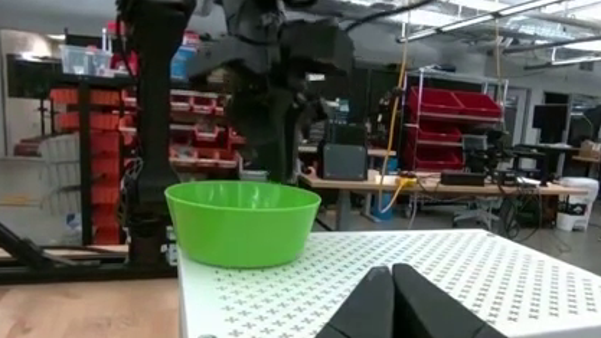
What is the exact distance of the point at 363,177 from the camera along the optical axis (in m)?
2.402

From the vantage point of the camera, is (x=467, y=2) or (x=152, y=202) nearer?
(x=152, y=202)

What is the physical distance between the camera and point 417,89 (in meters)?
4.815

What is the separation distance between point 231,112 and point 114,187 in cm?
247.2

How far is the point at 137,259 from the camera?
740 mm

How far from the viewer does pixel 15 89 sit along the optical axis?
5.134 m

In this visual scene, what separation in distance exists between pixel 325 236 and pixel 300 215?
0.341ft

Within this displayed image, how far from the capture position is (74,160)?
2.743 meters

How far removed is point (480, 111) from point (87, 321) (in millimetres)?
4793

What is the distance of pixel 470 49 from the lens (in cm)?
522.9

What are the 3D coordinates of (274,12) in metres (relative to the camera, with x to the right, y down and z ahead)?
(-0.022, -0.141, 0.436)

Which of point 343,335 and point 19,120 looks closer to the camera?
point 343,335

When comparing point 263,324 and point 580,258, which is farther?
point 580,258

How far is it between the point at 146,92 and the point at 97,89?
2.141m

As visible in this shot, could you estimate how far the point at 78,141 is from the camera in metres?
2.679

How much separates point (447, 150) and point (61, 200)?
3.378 m

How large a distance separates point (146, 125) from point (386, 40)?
476.9 cm

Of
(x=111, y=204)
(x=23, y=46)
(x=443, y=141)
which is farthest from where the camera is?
(x=23, y=46)

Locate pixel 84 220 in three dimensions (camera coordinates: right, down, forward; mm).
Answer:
(-1177, 290, 2650)

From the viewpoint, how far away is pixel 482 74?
526.7cm

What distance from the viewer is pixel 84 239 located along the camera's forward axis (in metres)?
2.663

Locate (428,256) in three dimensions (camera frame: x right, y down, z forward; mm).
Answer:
(109, 75, 386)

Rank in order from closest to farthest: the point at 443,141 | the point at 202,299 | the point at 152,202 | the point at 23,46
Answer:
the point at 202,299, the point at 152,202, the point at 443,141, the point at 23,46
